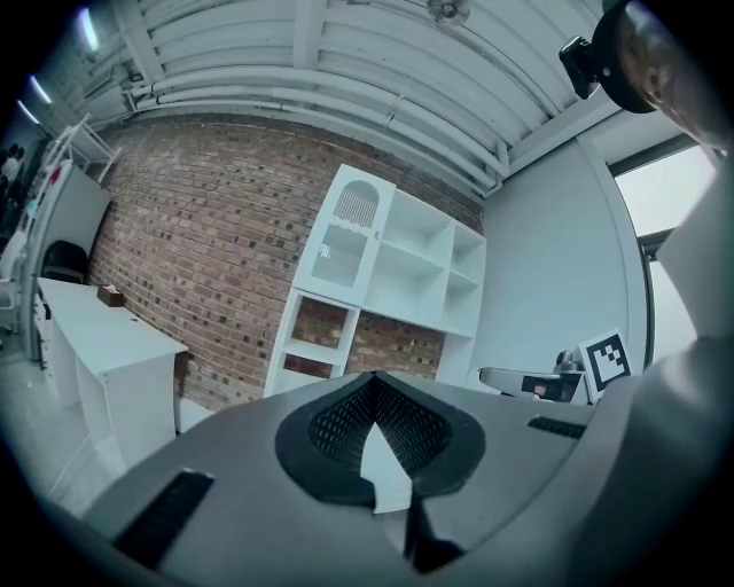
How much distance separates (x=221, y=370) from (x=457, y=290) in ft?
5.224

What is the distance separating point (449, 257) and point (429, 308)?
312 mm

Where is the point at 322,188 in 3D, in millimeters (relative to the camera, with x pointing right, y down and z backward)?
(-316, -688, -1057)

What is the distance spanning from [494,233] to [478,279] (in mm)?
736

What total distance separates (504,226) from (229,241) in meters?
2.122

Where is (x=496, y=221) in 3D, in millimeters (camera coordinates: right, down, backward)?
(1209, -649, -1374)

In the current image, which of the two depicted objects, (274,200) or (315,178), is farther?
(315,178)

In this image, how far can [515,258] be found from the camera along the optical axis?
3.710 feet

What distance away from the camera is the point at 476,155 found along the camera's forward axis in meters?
0.992

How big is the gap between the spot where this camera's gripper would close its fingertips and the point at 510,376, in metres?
0.170

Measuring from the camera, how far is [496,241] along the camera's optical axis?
1335 millimetres

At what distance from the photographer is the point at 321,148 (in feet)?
3.549

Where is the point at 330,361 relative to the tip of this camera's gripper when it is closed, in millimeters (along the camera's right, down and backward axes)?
(-173, 257, -589)

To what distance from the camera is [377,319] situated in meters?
1.071

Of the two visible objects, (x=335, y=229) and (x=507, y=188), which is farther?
(x=507, y=188)

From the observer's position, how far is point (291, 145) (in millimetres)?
1015

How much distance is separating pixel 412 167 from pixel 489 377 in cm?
164.8

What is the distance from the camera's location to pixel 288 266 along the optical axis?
0.954m

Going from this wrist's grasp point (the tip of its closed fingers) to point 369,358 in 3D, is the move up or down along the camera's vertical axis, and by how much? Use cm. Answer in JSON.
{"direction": "down", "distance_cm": 37.5}

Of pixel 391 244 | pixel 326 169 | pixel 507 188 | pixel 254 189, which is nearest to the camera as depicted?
pixel 391 244

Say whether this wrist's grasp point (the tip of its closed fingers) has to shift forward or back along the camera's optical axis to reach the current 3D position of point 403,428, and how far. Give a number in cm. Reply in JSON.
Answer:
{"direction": "back", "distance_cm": 3.3}

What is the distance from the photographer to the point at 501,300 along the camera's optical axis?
3.811ft

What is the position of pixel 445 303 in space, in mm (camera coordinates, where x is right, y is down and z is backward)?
(535, 96, -1154)

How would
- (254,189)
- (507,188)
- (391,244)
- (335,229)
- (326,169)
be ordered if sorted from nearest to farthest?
(335,229), (391,244), (254,189), (326,169), (507,188)

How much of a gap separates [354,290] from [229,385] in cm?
95.4

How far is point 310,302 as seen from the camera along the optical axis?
37.79 inches
